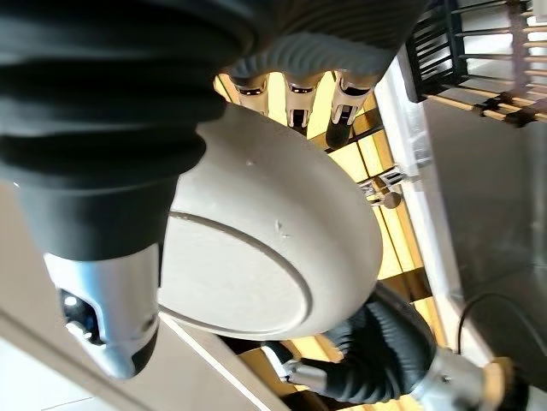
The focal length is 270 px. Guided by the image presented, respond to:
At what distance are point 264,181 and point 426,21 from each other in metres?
0.37

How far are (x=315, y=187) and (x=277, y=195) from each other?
1.4cm

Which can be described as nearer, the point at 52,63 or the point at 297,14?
the point at 52,63

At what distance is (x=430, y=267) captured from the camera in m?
0.61

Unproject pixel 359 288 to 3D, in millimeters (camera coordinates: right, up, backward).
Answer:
(41, -29, -113)

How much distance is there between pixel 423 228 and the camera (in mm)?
546

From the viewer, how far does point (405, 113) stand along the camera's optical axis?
42.4cm

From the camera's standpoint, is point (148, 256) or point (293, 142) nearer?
point (148, 256)

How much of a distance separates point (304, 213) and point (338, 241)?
18 mm

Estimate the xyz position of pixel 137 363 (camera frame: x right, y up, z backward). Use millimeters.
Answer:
(-36, -42, -79)

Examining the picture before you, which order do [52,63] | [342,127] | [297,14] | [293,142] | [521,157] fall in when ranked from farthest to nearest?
[521,157], [342,127], [293,142], [297,14], [52,63]

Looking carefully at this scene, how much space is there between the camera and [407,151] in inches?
18.28

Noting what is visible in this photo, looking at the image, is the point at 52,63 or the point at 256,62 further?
the point at 256,62

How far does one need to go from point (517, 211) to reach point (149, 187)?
661mm

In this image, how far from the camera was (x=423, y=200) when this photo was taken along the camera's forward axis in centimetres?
50.2

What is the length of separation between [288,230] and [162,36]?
64 millimetres

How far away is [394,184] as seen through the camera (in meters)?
0.52

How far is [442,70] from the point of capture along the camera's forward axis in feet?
1.11

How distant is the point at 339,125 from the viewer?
16.2 centimetres

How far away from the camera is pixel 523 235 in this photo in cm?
51.9

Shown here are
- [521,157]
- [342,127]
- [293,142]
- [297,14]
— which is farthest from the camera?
[521,157]

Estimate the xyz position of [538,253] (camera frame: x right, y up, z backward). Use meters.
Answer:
(0.560, -0.069, -0.538)

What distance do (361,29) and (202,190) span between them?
0.06m
